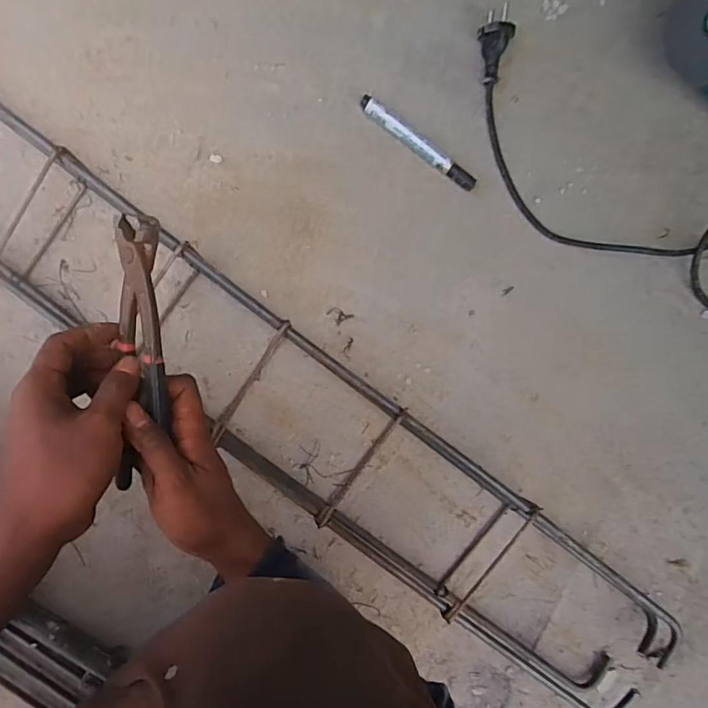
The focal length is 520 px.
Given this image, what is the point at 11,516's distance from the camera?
0.280 m

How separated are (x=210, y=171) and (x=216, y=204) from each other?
35 millimetres

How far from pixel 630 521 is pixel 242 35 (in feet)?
2.174

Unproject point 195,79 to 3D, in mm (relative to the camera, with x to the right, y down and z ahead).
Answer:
(-170, -282, 579)

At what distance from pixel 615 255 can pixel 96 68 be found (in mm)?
594

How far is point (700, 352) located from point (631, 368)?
0.078 m

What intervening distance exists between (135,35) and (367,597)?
0.650 m

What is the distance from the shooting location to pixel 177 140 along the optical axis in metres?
0.575

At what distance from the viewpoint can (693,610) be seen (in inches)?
22.63

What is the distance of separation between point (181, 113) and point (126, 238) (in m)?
0.285

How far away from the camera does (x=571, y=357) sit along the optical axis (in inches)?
24.66

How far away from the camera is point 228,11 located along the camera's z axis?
58.3 centimetres

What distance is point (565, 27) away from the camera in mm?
604

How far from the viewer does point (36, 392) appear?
31.9 centimetres

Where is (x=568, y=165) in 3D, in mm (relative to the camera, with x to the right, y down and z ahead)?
(220, -190, 597)

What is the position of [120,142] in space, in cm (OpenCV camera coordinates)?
(-25.0, -21.9, 57.1)

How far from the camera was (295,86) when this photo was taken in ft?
1.926

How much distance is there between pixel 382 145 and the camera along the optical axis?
592mm
